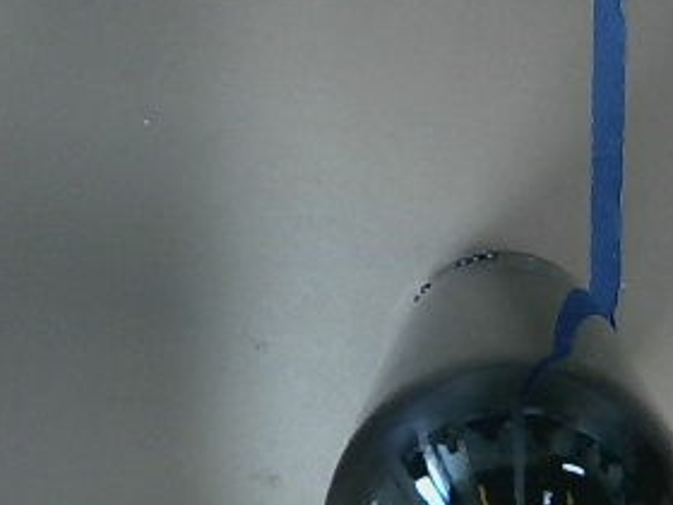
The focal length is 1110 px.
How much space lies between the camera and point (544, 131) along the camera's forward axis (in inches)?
13.28

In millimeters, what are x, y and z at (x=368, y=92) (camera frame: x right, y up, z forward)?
(10, 49, 343)

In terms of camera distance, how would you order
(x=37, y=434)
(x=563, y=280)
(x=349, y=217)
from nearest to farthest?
(x=563, y=280)
(x=349, y=217)
(x=37, y=434)

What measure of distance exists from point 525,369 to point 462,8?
16.5cm

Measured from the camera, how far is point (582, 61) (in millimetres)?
332

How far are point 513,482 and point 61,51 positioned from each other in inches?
9.01

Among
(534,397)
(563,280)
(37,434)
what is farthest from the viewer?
(37,434)

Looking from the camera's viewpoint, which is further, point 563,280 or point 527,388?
point 563,280

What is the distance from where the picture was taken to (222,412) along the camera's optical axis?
1.206 ft

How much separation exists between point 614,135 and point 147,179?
146 mm

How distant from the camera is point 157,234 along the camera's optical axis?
1.180 ft

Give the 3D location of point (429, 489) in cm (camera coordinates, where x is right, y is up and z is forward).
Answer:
(1.6, -4.0, 18.7)

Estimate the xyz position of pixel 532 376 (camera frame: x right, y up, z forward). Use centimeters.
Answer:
(3.5, -2.2, 19.6)

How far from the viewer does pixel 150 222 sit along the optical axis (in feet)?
1.179

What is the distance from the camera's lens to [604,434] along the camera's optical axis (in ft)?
0.619

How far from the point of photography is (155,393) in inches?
14.55

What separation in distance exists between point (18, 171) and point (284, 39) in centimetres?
9.6

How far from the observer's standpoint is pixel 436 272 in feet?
1.147

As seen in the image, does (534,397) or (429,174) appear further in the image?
(429,174)

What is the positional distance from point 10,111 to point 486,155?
150 millimetres

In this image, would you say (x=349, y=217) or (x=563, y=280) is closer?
(x=563, y=280)

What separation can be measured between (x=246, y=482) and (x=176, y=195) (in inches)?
3.83

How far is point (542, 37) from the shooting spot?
333 mm
